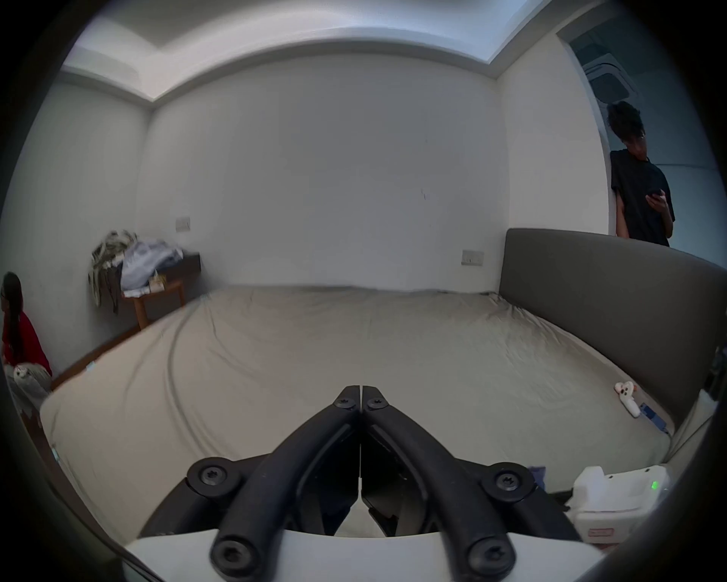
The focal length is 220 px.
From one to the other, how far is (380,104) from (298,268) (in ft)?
4.112

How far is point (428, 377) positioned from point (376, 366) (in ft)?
0.486

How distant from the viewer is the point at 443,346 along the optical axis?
2.298 ft

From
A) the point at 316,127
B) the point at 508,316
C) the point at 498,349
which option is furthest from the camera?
the point at 316,127

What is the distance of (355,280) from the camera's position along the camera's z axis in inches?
54.55

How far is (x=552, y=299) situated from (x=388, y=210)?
108.3 cm

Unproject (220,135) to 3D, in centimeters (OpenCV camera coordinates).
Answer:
(-106.5, -116.5, 108.5)

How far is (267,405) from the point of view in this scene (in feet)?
1.332

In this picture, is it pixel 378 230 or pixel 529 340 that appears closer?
pixel 529 340

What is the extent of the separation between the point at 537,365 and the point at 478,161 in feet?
4.320

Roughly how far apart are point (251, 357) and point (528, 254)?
1.467 metres

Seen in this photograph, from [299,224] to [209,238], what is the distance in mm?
724

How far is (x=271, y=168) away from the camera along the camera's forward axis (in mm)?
1182

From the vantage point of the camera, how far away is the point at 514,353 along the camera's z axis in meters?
0.634

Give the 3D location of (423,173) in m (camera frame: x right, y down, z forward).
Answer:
(0.378, -0.755, 1.207)

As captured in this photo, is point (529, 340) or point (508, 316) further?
point (508, 316)

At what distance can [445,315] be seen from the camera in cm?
99.0

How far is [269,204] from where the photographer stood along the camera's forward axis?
124.5 centimetres

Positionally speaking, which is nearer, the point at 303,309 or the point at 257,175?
the point at 303,309

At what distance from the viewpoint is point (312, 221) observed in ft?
4.206

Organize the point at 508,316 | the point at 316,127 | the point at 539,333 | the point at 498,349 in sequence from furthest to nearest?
the point at 316,127 → the point at 508,316 → the point at 539,333 → the point at 498,349

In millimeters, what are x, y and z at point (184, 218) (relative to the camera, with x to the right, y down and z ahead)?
(-1394, -579, 1232)

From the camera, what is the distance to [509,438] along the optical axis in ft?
1.028
